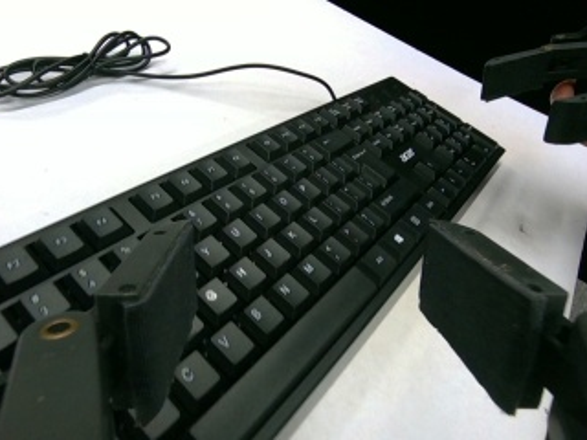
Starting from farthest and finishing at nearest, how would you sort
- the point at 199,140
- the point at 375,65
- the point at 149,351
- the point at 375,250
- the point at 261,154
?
1. the point at 375,65
2. the point at 199,140
3. the point at 261,154
4. the point at 375,250
5. the point at 149,351

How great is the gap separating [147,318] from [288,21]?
47.0cm

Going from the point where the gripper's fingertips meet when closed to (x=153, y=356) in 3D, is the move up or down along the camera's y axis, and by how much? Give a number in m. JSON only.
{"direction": "down", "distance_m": 0.018}

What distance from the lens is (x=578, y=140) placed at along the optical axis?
20.7 cm

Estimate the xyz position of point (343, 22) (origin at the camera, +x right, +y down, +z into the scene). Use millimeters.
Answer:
(65, -256, 518)

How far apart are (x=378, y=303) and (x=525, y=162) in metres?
0.279

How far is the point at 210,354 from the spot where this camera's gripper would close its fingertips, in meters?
0.069

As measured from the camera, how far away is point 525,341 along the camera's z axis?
7.1 centimetres

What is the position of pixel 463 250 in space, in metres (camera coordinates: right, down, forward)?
(0.036, 0.007, 0.087)

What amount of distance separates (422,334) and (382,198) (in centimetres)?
8.4

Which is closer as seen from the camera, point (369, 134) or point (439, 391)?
point (439, 391)

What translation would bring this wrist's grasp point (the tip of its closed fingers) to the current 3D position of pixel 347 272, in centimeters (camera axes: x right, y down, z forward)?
(2.2, 1.9, 8.7)

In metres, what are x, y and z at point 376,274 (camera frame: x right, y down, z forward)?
(0.043, 0.028, 0.207)

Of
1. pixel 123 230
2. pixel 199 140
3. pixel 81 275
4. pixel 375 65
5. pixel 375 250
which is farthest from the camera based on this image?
pixel 375 65

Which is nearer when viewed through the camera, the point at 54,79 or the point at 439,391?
the point at 439,391

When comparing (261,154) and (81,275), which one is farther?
(261,154)

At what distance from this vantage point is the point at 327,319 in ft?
0.588

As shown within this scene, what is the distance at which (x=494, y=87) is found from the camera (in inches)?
10.23

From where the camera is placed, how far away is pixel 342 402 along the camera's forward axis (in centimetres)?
17.5

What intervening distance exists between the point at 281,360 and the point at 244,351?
16 millimetres

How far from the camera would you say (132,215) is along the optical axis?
0.186 meters

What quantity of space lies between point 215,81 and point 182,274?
275mm

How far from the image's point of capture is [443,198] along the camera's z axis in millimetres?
272

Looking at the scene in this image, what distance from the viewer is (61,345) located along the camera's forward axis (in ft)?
0.196

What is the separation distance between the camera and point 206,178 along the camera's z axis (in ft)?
0.700

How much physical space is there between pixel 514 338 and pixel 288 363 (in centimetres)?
10.3

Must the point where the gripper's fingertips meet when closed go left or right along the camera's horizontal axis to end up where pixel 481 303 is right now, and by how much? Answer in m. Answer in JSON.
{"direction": "right", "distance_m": 0.033}
